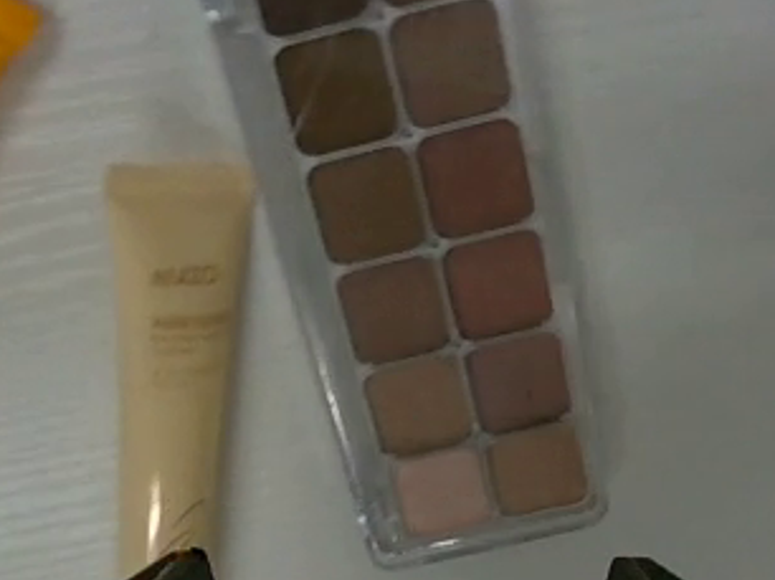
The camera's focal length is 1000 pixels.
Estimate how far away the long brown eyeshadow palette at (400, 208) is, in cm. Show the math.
Physical span ≈ 5.3 cm
Endpoints: (276, 234), (554, 178)
Apparent span = √((554 − 276)² + (234 − 178)²) = 284 px
Distance = focal length × physical span ÷ apparent span = 1000 × 5.3 ÷ 284 = 18.7 cm
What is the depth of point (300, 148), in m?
0.18
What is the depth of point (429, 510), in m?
0.21
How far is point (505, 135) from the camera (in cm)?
17.9
